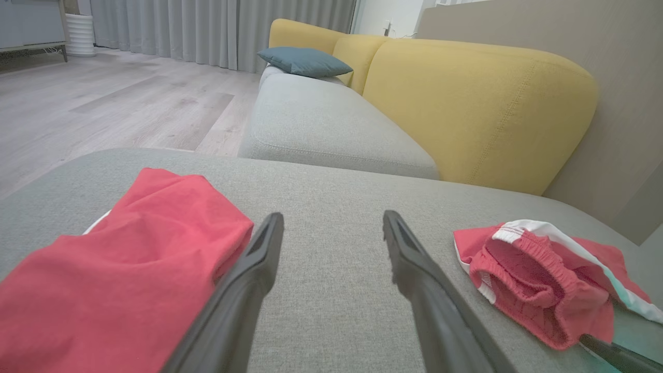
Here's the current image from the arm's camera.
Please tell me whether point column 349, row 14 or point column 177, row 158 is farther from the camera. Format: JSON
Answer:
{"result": "point column 349, row 14"}
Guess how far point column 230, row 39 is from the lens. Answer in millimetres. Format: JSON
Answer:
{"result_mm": 3088}
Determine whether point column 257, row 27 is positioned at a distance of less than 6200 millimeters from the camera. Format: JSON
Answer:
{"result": true}
